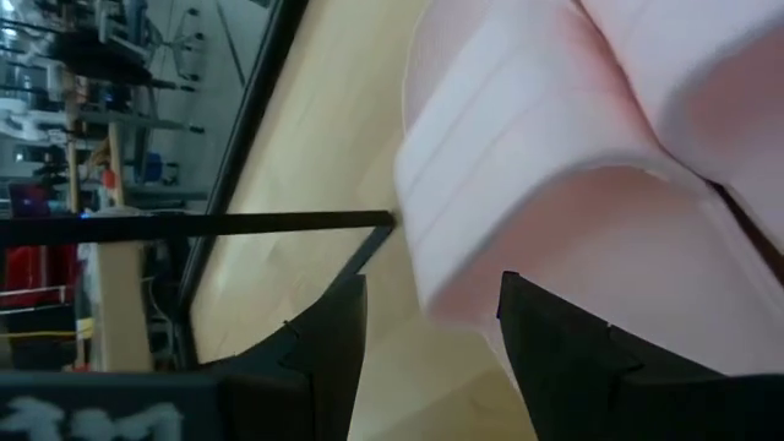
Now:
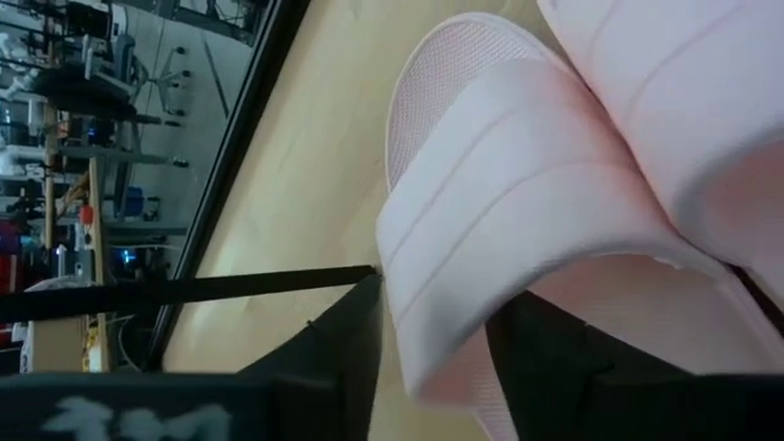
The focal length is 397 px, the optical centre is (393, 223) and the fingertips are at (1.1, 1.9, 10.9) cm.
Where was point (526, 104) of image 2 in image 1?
[534, 41]
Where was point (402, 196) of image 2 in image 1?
[419, 135]
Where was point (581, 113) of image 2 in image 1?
[584, 48]
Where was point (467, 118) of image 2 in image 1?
[477, 55]
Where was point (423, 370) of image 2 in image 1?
[435, 287]
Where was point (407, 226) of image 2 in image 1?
[425, 159]
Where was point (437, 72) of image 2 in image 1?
[452, 17]
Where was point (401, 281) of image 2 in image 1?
[421, 207]
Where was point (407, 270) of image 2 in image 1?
[426, 197]
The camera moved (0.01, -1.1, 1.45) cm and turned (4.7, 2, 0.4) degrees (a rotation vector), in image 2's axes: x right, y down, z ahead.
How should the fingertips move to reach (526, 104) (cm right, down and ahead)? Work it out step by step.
In image 1: (534, 41)
Lens distortion: small, but there's too little parallax to triangulate reliably
Depth by eye ~ 10.2 cm
Right of the camera = (x - centre x) * depth / focal length = (526 - 393) * 10.2 / 397 = 3.4 cm
Down from the camera = (y - centre y) * depth / focal length = (104 - 223) * 10.2 / 397 = -3.1 cm
From the fingertips = (right, down, depth) - fingertips = (3.4, -3.1, 10.2) - (1.1, 1.9, 10.9) = (2.3, -5.0, -0.7) cm
Would closing now pinch that exact spot? no
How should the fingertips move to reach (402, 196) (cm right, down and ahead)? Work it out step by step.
In image 1: (419, 135)
Lens distortion: small
Corrected for the turn = (419, 135) rotated by (-4.7, -2, -0.4) degrees = (404, 169)
Shift in y = 169 - 196 = -27 px
Pixels from centre = 169 - 223 = -54 px
Depth = (focal length * move down - pixels from centre * move ahead) / shift = (397 * (-1.1) - (-54) * 1.45) / (-27) = (-436.7 - (-78.3)) / (-27) = -358.4 / (-27) = 13.3 cm
Right of the camera = (x - centre x) * depth / focal length = (402 - 393) * 13.3 / 397 = 0.3 cm
Down from the camera = (y - centre y) * depth / focal length = (196 - 223) * 13.3 / 397 = -0.9 cm
From the fingertips = (right, down, depth) - fingertips = (0.3, -0.9, 13.3) - (1.1, 1.9, 10.9) = (-0.8, -2.8, 2.4) cm
Would closing now pinch that exact spot? no
